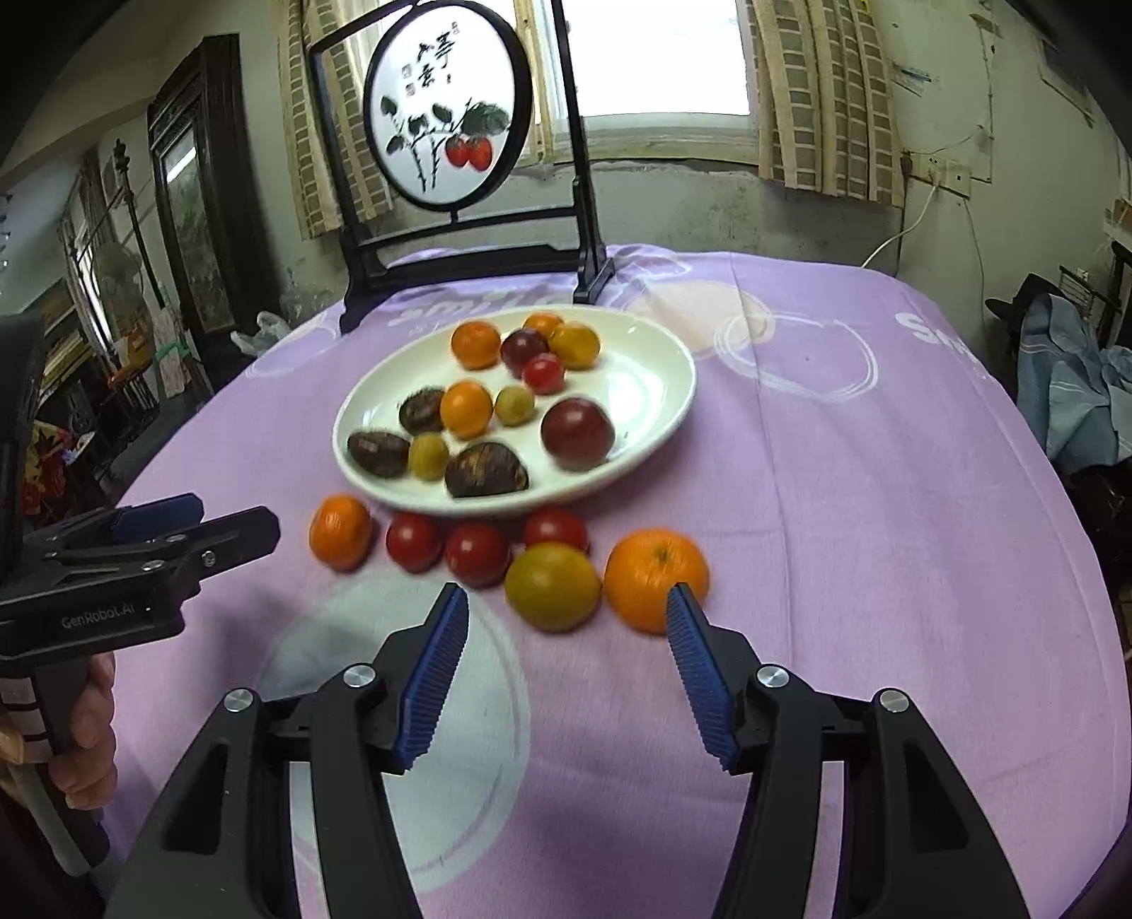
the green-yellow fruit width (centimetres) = 4
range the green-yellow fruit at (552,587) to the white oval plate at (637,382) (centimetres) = 19
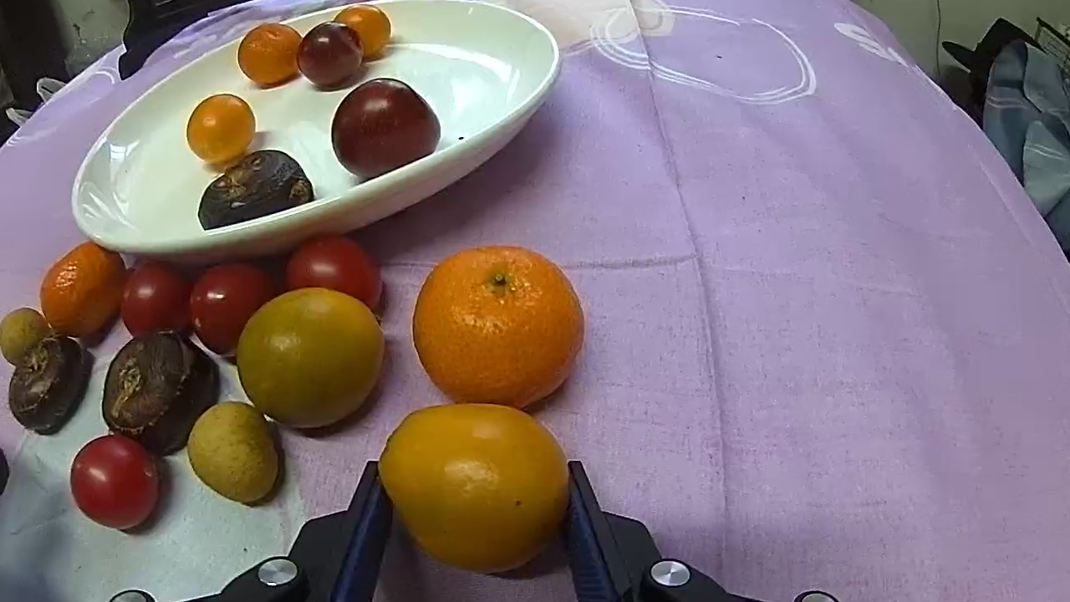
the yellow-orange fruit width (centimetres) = 4
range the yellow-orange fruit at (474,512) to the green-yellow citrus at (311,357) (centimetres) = 6
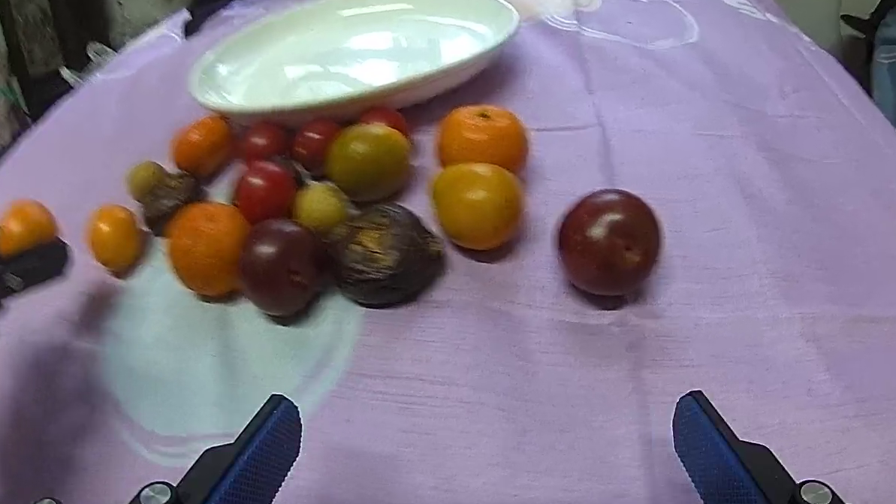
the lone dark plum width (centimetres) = 4
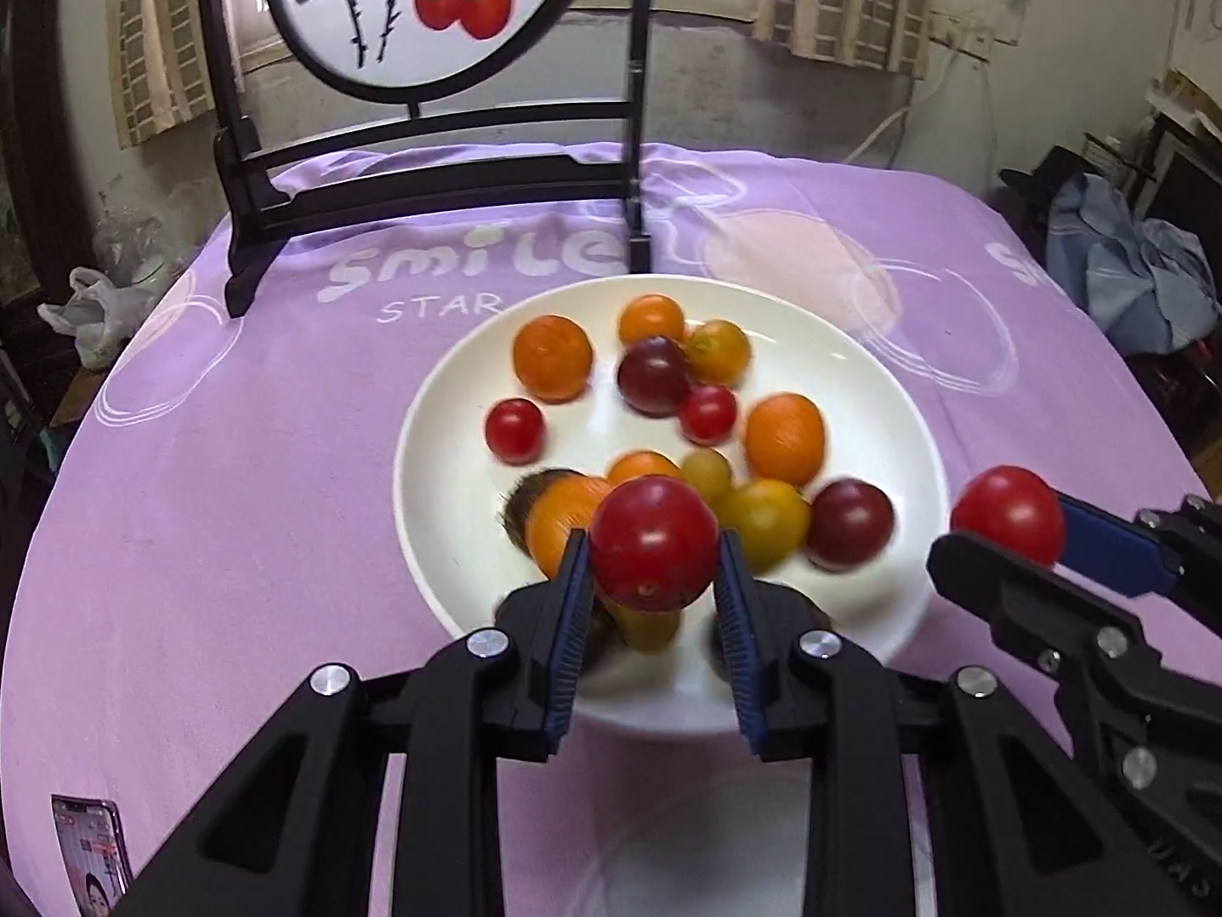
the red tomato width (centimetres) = 3
